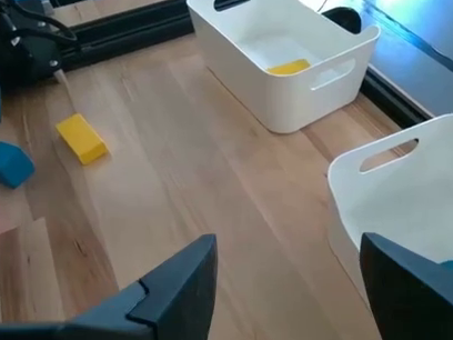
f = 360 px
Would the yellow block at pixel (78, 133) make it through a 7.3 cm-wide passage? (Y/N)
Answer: Y
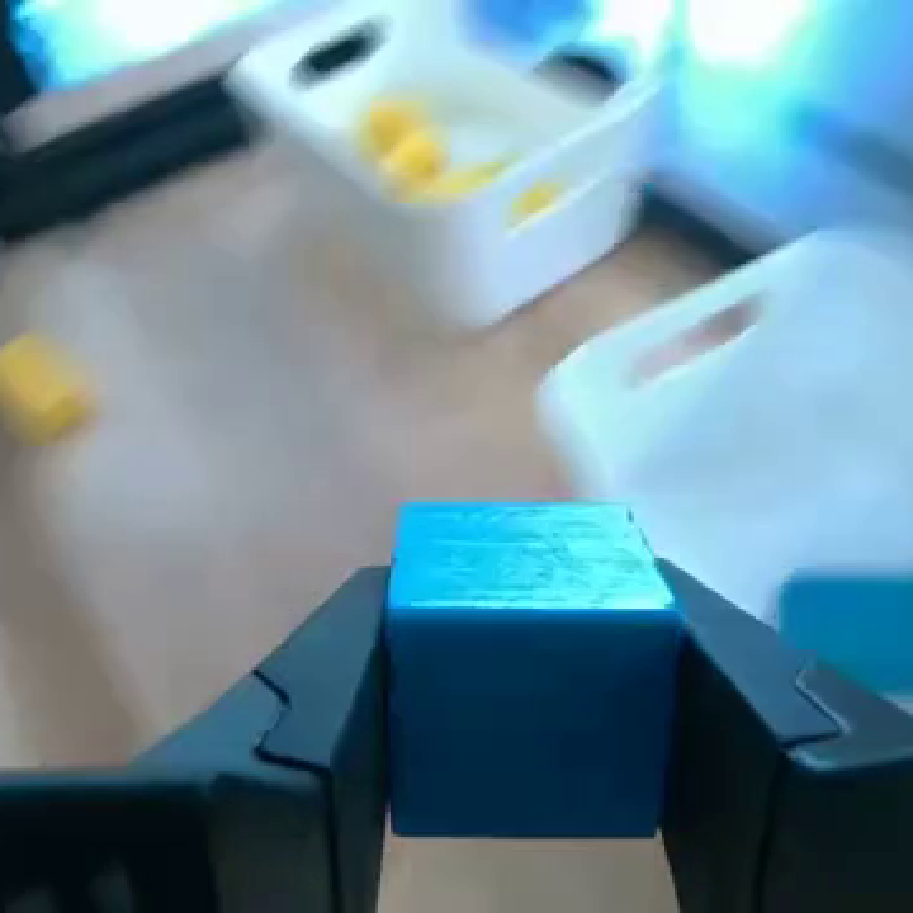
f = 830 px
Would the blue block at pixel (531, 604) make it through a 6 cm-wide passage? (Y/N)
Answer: Y
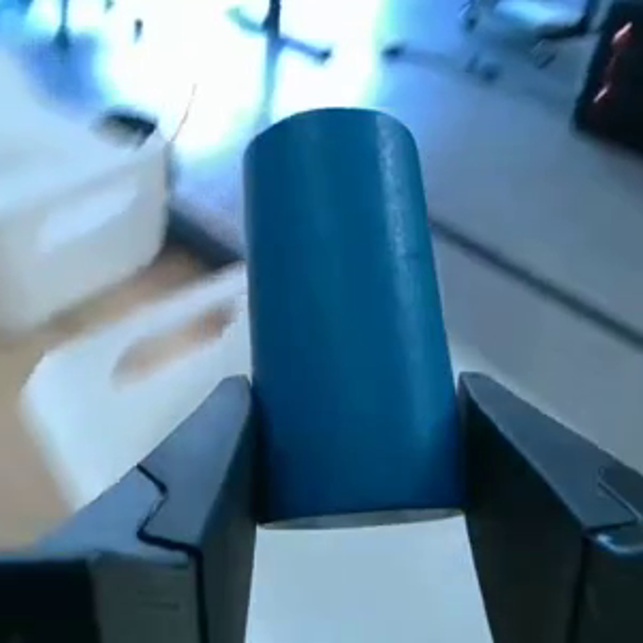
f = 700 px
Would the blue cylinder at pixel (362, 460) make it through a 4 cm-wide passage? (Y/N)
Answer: Y
